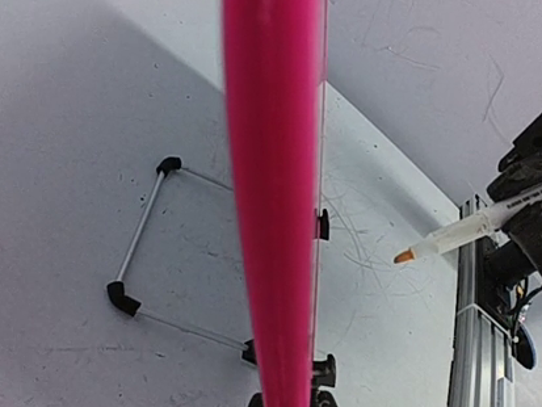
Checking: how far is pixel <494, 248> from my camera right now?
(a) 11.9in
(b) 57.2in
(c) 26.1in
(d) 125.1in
(c) 26.1in
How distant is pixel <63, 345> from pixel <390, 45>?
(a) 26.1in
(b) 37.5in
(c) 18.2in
(a) 26.1in
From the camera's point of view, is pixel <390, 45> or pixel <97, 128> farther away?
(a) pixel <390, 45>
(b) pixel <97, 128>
(a) pixel <390, 45>
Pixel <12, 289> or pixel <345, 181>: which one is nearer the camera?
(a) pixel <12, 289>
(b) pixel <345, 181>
(a) pixel <12, 289>
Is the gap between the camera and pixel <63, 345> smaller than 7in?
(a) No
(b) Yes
(a) No
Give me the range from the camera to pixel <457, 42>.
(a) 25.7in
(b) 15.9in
(a) 25.7in
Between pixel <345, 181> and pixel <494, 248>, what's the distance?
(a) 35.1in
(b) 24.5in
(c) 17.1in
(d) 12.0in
(d) 12.0in
